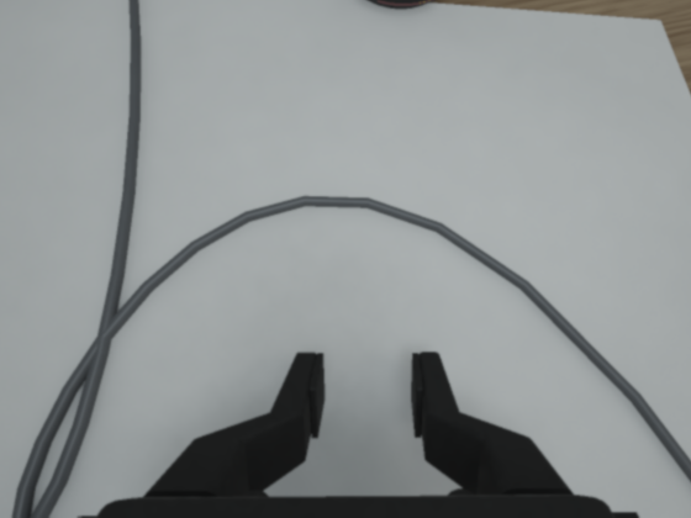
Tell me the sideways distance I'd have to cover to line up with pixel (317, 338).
1.6 cm left.
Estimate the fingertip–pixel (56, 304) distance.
~9.8 cm.
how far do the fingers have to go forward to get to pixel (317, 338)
~1.2 cm.
